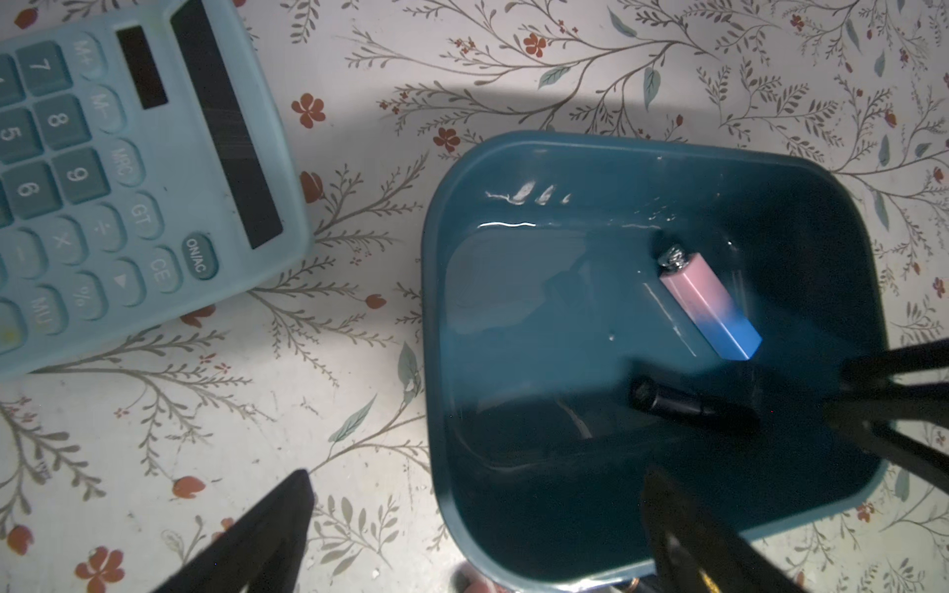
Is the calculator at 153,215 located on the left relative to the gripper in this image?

Yes

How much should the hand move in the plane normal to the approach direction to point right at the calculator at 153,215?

Left: 128 mm, up: 55 mm

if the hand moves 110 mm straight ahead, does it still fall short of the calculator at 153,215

No

